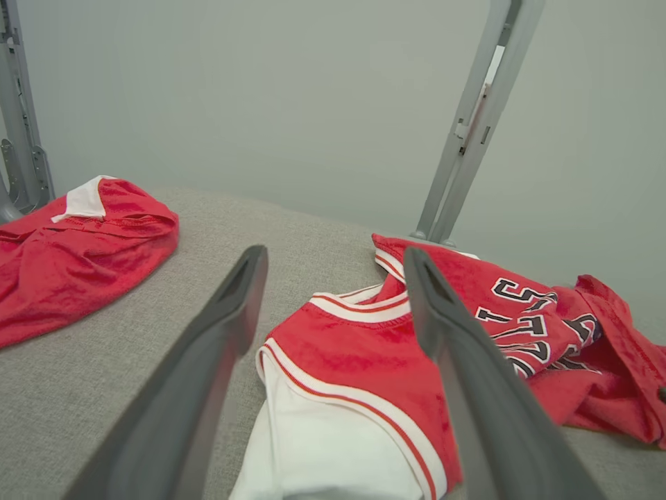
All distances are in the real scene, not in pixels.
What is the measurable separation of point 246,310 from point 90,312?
24.9 cm

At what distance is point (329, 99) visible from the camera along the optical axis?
692 millimetres

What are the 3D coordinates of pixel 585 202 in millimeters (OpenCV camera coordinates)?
(534, -101, 719)

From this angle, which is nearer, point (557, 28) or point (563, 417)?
point (563, 417)

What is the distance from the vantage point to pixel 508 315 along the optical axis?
1.051ft

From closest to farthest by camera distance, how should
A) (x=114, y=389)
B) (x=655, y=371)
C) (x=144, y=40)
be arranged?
(x=114, y=389) → (x=655, y=371) → (x=144, y=40)

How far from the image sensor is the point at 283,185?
79.9 cm

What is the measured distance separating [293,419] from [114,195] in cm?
28.1

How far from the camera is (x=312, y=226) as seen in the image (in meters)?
0.460

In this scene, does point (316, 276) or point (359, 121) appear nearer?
point (316, 276)

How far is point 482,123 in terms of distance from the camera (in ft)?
2.204

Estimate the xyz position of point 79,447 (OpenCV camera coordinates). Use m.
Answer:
(-0.146, 0.114, 0.189)

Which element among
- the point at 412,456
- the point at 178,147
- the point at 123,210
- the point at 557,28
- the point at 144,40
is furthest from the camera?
the point at 178,147

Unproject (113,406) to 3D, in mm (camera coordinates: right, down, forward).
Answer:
(-139, 100, 211)

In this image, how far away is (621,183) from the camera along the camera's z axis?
69.1 centimetres

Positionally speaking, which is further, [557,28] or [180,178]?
[180,178]

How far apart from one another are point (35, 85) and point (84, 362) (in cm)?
88.4

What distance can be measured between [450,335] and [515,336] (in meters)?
0.245

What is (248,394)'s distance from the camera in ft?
0.766

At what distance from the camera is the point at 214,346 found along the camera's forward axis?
0.233ft

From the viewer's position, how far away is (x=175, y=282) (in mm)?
310

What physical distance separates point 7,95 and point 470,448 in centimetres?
113.3

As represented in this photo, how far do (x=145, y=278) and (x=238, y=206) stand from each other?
0.190 m
